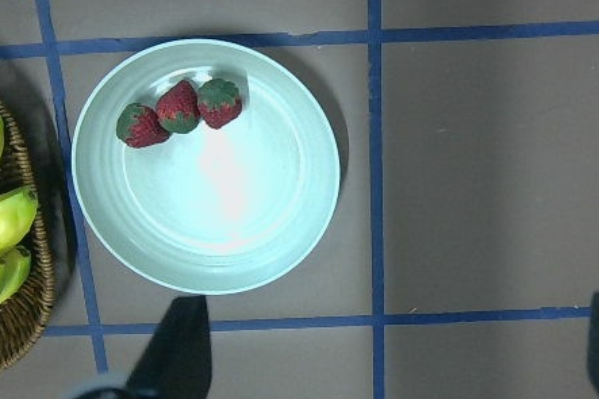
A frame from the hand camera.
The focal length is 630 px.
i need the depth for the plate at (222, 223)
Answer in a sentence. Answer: By my estimate, the plate at (222, 223) is 499 mm from the camera.
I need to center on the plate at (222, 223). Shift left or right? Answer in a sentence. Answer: Relative to my fingers, the plate at (222, 223) is on my left.
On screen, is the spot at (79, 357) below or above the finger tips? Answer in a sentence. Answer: In the image, the spot at (79, 357) is below the finger tips.
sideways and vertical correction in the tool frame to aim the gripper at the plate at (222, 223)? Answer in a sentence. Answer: The alignment correction needed for the plate at (222, 223) in gripper coordinates is 122 mm to the left and 86 mm down.
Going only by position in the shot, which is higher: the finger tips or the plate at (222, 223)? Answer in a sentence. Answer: In the shot, the plate at (222, 223) appears higher than the finger tips.
